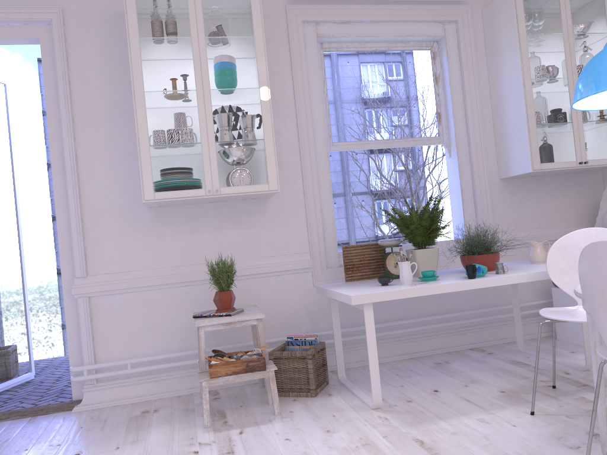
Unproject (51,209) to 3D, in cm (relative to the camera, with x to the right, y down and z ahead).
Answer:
(-308, -22, 643)

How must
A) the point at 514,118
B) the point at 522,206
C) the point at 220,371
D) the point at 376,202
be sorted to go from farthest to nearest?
the point at 376,202
the point at 522,206
the point at 514,118
the point at 220,371

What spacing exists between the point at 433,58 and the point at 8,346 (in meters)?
3.95

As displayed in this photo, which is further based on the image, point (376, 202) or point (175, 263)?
point (376, 202)

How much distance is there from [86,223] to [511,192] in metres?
3.10

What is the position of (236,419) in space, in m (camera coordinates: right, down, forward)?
(-0.36, 1.03, 2.82)

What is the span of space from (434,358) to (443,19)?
2528 mm

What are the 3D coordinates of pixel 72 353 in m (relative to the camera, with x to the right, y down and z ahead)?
(-1.48, 0.81, 3.37)

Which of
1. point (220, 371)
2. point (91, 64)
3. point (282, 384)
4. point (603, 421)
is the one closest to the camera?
point (603, 421)

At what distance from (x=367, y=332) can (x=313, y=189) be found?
1.30 metres

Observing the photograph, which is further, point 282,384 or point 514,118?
point 514,118

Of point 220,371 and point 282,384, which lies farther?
point 282,384

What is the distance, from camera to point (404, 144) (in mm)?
4033

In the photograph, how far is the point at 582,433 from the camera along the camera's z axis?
2.22 metres

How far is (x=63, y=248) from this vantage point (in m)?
3.38

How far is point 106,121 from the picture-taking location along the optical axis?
342cm

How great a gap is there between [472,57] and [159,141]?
2.47 meters

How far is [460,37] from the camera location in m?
4.03

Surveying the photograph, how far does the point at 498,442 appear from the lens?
221 centimetres

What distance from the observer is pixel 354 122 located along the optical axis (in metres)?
3.96

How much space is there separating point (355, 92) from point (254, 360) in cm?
220

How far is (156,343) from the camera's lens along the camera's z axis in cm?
344

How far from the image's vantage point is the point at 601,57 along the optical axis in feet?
7.17
